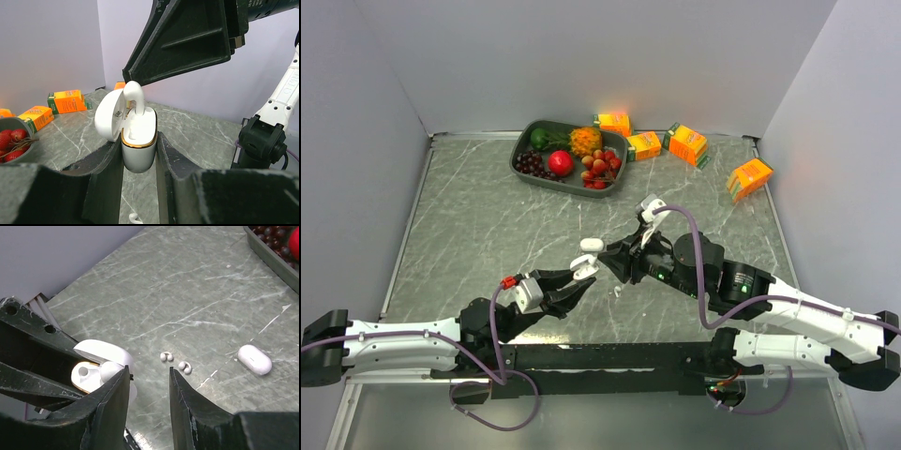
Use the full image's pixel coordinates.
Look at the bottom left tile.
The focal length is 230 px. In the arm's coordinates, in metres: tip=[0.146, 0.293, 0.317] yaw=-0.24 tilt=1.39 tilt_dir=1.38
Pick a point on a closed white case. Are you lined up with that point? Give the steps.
Closed white case: pixel (254, 359)
Where the gripper would land if it went straight down: (201, 435)
Error right in the image ≈ 0.114 m
Error up in the image ≈ 0.126 m
Image right, in the arm's axes = (cos(yaw), sin(yaw)) = (cos(-0.24), sin(-0.24)) = (0.971, -0.238)
Image up, in the arm's axes = (-sin(yaw), cos(yaw)) = (0.238, 0.971)
Move = error right × image right + error up × image up = 0.114 × (0.971, -0.238) + 0.126 × (0.238, 0.971) = (0.141, 0.095) m
Goal = tip + move = (0.146, 0.293) + (0.141, 0.095) = (0.287, 0.388) m
Distance to move = √(0.141² + 0.095²) = 0.170 m
Lined up (within 0.02 m)? 0.170 ≥ 0.02, so no
